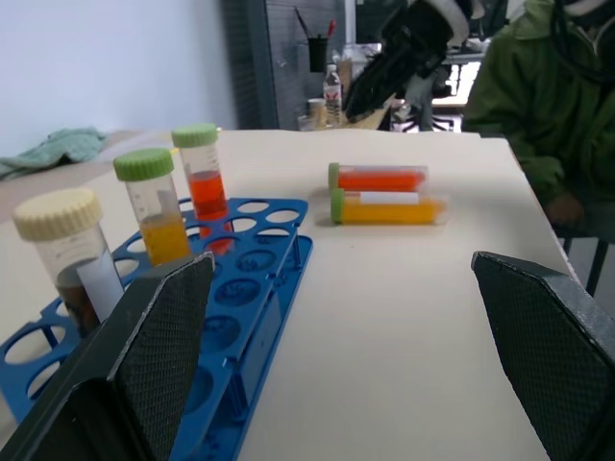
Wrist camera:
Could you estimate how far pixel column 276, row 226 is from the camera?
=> 11.6 inches
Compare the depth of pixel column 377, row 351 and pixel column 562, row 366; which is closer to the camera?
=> pixel column 562, row 366
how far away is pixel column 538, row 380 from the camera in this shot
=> 2.9 inches
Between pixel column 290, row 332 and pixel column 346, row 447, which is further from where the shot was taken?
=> pixel column 290, row 332
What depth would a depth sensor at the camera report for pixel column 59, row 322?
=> 8.2 inches
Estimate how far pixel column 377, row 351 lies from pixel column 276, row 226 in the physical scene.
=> 4.8 inches
